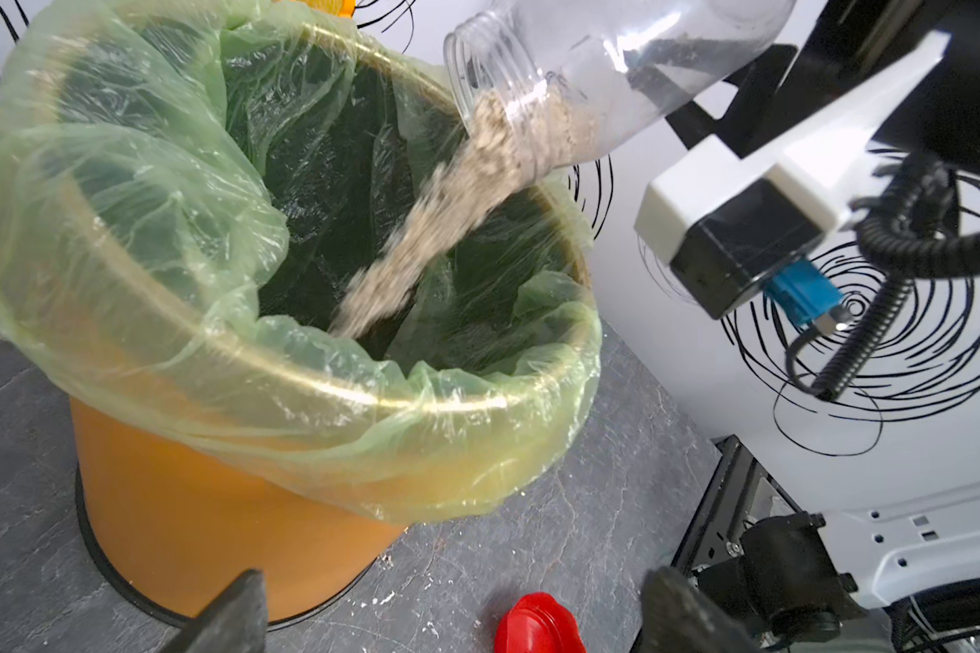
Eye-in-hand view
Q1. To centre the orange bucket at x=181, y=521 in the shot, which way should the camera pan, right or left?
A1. Left

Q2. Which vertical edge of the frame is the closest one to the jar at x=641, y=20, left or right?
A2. Right

